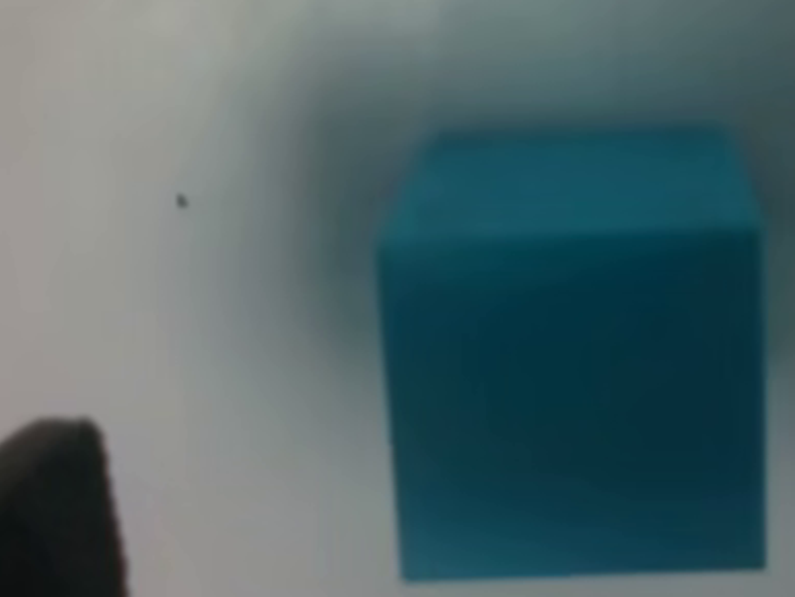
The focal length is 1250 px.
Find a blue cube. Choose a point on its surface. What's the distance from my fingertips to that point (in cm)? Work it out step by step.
Where the fingertips would meet: pixel (600, 462), depth: about 12.0 cm
Blue cube: pixel (575, 353), depth: about 12.6 cm
Ahead = object depth - fingertip depth = 12.6 - 12.0 = 0.6 cm
Right of the fingertips: about -0.2 cm
Down from the fingertips: about -0.9 cm
Distance = sqrt(ahead^2 + right^2 + down^2) = sqrt(0.6^2 + (-0.2)^2 + (-0.9)^2) = 1.1 cm
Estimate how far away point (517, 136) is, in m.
0.154
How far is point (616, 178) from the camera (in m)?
0.140
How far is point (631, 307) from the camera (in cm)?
12.6
